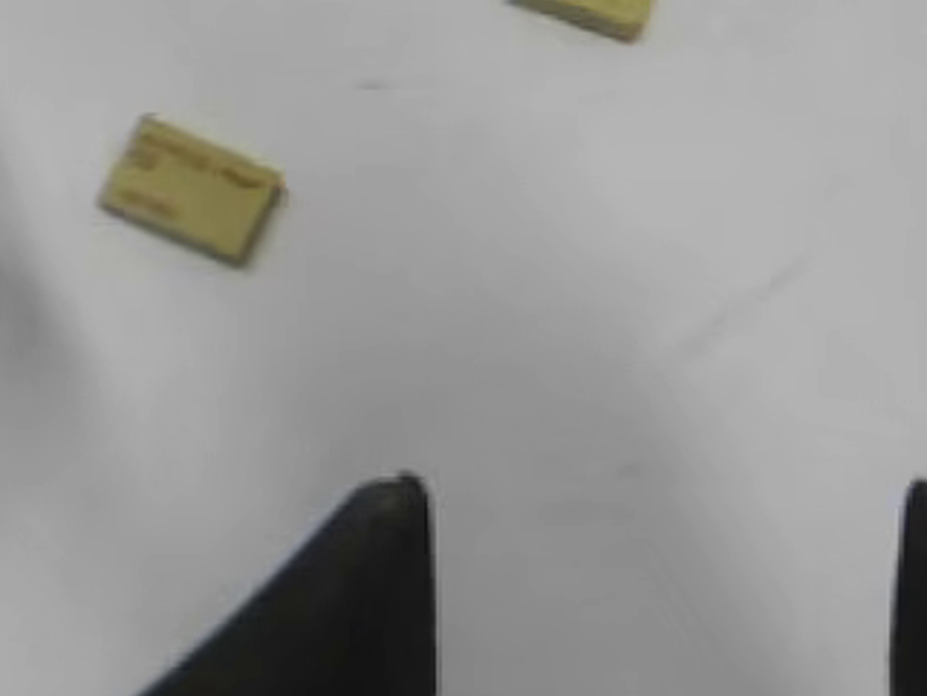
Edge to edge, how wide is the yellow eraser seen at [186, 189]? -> roughly 2.1 cm
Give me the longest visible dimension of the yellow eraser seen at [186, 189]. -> roughly 3.3 cm
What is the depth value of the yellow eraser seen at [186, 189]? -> roughly 29.9 cm
